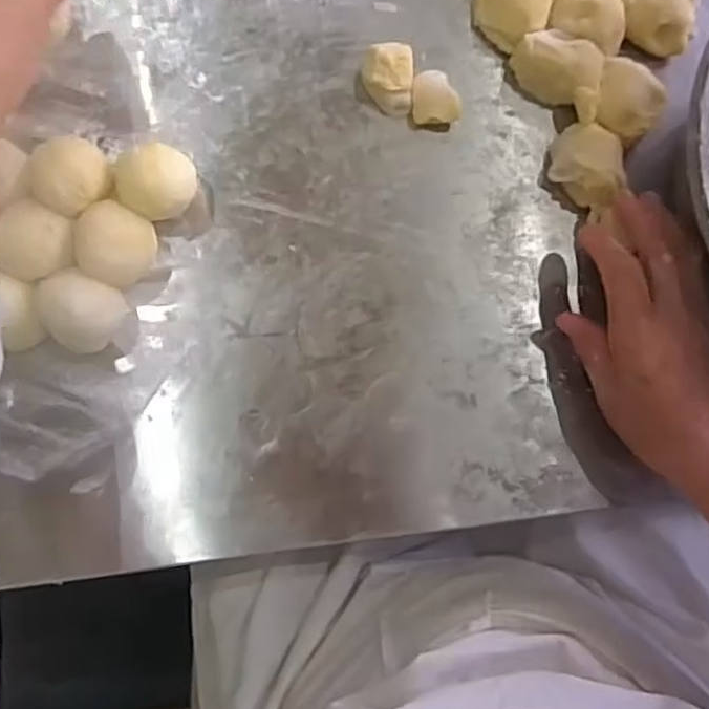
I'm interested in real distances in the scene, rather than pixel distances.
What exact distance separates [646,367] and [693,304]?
1.91 inches

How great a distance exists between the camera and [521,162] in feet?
1.664

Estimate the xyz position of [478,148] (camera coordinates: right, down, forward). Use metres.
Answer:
(0.085, -0.140, 0.511)

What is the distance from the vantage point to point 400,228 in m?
0.495

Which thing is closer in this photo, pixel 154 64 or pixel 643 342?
pixel 643 342

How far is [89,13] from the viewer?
1.646 feet

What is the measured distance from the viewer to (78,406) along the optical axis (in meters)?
0.473

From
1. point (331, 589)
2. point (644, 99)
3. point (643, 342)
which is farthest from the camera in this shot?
point (331, 589)

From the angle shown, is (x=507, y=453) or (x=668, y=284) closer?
(x=668, y=284)

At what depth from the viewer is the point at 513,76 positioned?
51.3 cm

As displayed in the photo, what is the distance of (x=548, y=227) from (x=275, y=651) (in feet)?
1.154

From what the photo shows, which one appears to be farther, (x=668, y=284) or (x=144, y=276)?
(x=144, y=276)

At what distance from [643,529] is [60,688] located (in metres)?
0.918

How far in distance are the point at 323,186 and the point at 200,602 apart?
0.335 meters

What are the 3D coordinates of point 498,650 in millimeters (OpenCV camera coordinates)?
(83, 169, 419)

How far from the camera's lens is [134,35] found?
504 millimetres

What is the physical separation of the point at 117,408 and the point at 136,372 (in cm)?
2.6

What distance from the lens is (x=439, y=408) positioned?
1.594ft

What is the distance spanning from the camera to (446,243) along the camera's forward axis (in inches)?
19.59

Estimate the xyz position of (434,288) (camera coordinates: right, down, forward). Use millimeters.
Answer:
(53, -43, 492)

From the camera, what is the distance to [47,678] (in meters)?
1.082

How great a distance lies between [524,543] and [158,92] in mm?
429

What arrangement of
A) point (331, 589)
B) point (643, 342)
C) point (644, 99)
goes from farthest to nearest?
point (331, 589)
point (644, 99)
point (643, 342)
